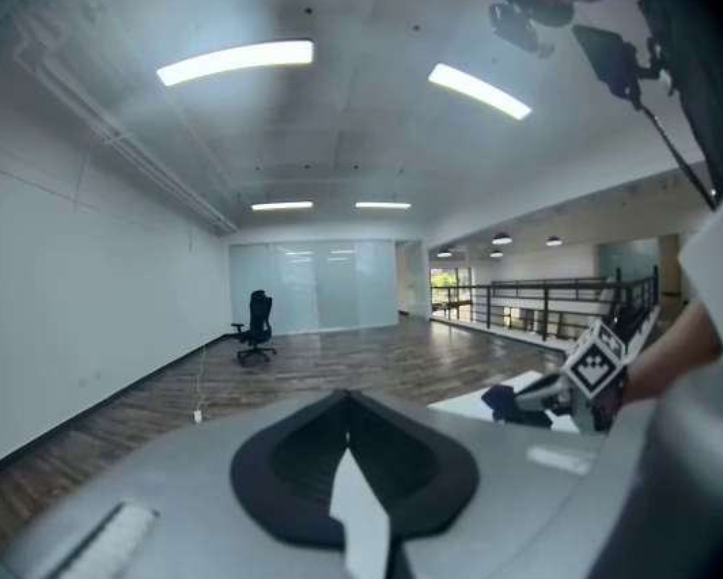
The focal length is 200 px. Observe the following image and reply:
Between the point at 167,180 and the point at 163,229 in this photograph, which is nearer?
the point at 167,180

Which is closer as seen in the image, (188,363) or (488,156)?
(188,363)

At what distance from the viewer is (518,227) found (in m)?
4.185

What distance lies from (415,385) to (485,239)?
4275 mm

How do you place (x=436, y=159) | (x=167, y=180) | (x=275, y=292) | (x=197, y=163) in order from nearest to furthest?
(x=167, y=180) < (x=197, y=163) < (x=436, y=159) < (x=275, y=292)

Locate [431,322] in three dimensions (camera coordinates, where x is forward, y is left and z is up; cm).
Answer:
(477.3, -167.3, -78.5)

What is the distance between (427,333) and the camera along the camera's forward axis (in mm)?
3885

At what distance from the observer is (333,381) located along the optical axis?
212.7 centimetres

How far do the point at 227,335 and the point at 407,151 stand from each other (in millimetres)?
5160

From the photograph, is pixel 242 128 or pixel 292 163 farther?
pixel 292 163

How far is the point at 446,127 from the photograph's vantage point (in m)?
2.578

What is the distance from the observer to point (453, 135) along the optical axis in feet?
9.006

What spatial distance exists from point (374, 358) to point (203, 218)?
3.924 meters

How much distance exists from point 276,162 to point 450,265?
177.77 inches

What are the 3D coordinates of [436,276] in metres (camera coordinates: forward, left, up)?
(5.033, -1.889, 0.325)

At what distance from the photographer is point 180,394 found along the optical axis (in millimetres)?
1508

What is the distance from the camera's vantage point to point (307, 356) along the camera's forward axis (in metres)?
2.902

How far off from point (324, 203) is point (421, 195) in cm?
245.4

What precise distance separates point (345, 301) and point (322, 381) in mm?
2584

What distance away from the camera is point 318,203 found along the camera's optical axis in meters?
4.425

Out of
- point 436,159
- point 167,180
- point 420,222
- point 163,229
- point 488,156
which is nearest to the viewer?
point 167,180

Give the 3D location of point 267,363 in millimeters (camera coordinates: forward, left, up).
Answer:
(2577, 1307, -1045)

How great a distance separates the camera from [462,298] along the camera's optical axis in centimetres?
488.6
